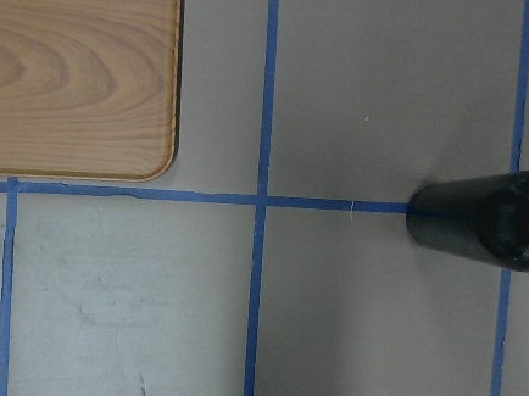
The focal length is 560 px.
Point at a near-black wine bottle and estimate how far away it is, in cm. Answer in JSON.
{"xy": [511, 219], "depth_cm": 37.9}
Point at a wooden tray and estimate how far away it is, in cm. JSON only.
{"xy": [20, 59], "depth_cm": 53.7}
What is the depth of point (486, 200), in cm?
39.7
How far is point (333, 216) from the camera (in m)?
0.54
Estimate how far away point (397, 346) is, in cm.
54.8
